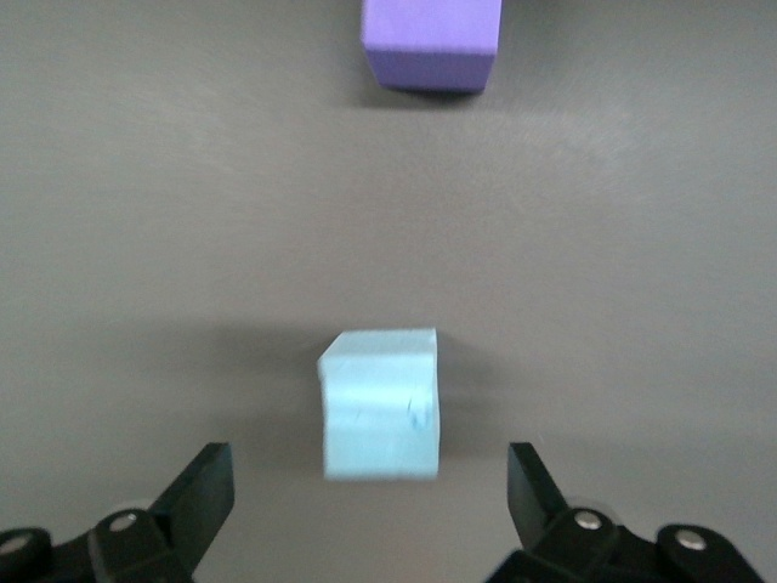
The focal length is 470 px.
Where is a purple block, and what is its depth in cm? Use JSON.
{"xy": [431, 41], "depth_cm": 21.4}
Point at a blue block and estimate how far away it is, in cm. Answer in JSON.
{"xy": [379, 402], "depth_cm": 19.3}
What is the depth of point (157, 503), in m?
0.12
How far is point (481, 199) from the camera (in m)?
0.27
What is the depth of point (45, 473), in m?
0.32
